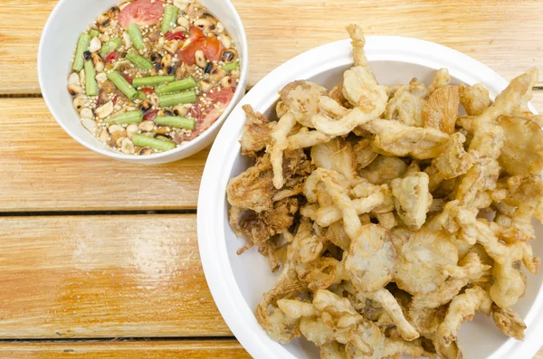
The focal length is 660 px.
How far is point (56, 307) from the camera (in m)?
0.419
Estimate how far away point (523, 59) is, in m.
0.414
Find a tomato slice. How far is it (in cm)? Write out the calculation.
Position in the image: (204, 46)
Edge pixels: (177, 55), (221, 45)
Size in pixels = sqrt((221 - 177)^2 + (55 - 45)^2) = 45 px
True size: about 2.7 cm
Depth = focal length * true size / size in pixels = 660 * 2.7 / 45 = 39.6 cm
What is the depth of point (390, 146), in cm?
32.1
